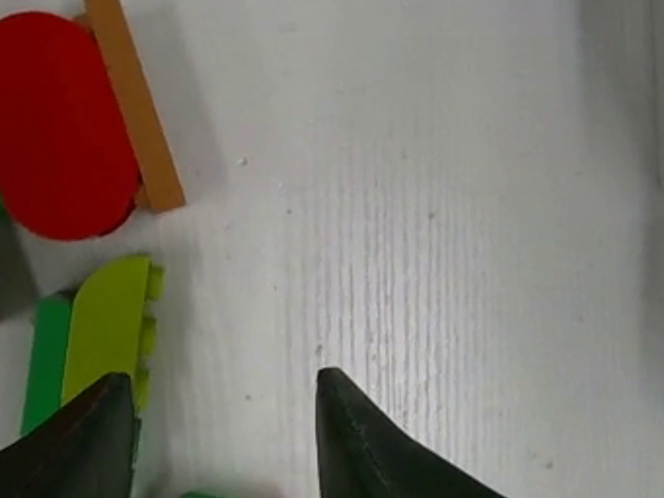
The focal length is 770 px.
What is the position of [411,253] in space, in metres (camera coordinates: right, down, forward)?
(0.026, 0.002, 0.258)

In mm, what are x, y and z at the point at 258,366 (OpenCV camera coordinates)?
(-24, 39, 249)

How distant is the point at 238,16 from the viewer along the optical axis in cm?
24.6

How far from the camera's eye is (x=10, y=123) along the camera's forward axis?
7.96 inches

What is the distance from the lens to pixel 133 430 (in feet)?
0.463

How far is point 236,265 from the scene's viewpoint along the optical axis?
0.247 metres

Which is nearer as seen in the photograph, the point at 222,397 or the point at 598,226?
the point at 222,397

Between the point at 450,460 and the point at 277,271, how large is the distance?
0.287 feet

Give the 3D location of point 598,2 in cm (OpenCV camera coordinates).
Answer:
(8.8, -8.1, 26.9)

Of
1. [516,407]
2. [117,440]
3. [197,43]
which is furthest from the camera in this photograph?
[516,407]

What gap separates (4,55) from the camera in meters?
0.202

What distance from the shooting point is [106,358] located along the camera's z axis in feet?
0.691

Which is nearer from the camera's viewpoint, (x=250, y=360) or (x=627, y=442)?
(x=250, y=360)

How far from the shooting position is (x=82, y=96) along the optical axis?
20.6 cm

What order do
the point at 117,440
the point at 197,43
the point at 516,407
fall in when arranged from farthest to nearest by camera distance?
the point at 516,407
the point at 197,43
the point at 117,440

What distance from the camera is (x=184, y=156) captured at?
0.243 metres

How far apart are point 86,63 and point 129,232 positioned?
0.057 meters

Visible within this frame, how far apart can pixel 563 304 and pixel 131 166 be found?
0.152 metres

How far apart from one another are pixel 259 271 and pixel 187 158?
43mm

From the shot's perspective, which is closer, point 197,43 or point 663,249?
point 197,43

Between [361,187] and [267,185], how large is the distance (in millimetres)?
31

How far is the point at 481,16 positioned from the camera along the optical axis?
262 millimetres
